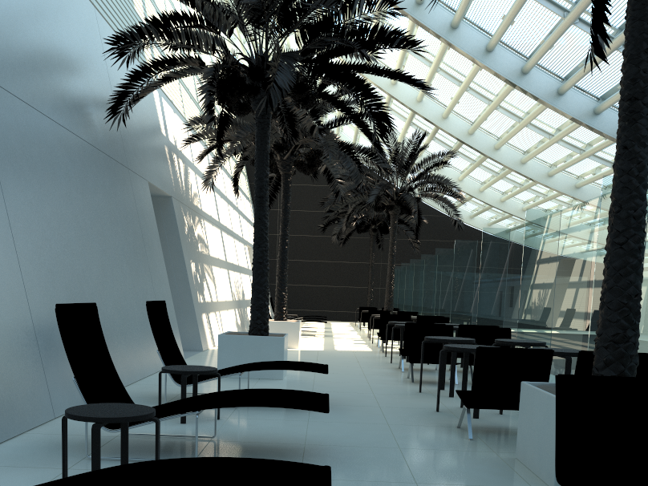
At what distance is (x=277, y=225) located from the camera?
118ft

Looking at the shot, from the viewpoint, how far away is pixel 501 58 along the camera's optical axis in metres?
17.2

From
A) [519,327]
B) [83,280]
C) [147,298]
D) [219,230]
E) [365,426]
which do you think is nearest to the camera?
[365,426]

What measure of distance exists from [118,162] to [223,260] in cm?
973

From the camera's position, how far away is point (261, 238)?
11028mm

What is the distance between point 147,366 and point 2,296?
4.25 m

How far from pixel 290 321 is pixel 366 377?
5525 mm

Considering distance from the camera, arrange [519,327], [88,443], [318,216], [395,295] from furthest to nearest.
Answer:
[318,216] > [395,295] > [519,327] > [88,443]

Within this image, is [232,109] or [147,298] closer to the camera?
[147,298]

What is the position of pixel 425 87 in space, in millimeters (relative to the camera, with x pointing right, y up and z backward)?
(1491, 2241, -10995)

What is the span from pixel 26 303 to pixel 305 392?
2838 millimetres

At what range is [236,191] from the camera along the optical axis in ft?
60.4

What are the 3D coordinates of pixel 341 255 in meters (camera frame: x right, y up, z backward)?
(0.86, -0.65, -35.73)

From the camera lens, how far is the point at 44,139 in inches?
322

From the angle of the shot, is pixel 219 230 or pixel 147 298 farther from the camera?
pixel 219 230

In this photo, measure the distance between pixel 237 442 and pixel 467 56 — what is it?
1360 centimetres

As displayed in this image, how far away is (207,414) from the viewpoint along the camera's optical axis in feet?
23.4

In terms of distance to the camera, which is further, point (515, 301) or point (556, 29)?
point (556, 29)

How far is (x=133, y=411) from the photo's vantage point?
4.28 metres

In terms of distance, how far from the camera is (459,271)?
52.8 ft

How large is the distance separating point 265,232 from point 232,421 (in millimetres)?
4686

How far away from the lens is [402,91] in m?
23.4

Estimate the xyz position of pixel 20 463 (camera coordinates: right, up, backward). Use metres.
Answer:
(-2.19, -1.56, -4.80)
